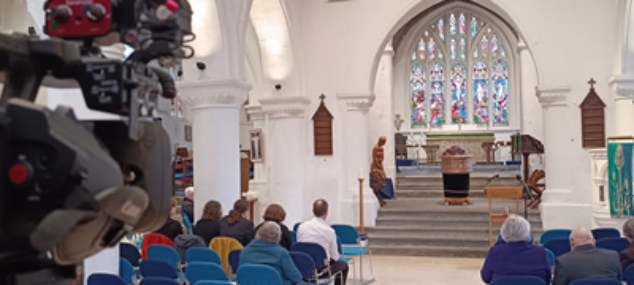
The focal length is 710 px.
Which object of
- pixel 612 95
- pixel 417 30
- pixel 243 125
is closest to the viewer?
pixel 612 95

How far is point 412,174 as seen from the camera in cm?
1795

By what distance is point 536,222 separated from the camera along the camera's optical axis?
518 inches

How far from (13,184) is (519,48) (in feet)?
67.0

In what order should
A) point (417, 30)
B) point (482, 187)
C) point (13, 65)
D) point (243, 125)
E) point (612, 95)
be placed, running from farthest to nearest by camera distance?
point (243, 125) → point (417, 30) → point (482, 187) → point (612, 95) → point (13, 65)

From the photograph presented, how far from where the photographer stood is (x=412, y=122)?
74.3 feet

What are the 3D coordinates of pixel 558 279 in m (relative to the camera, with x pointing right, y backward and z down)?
(1.80, -5.42, 1.02)

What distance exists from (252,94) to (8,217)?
19095mm

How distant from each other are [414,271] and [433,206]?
13.6 feet

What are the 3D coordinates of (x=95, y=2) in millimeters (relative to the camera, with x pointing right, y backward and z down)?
(-454, -1442, -288)

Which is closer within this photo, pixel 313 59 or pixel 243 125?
pixel 313 59

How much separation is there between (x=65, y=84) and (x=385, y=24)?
473 inches

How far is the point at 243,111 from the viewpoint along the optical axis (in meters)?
26.8

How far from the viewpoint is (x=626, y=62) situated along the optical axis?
39.4 feet

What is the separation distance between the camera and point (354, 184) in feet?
44.1

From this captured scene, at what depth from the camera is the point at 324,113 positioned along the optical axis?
13284 mm

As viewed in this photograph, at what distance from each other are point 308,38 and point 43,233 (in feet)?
41.0

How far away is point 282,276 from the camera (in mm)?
5970

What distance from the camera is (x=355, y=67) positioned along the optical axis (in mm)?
13310

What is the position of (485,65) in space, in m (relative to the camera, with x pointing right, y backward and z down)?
(5.27, -22.55, -2.41)

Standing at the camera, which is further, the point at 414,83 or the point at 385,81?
the point at 414,83

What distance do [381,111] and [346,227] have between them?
391 inches

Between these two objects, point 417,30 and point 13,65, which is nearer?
point 13,65
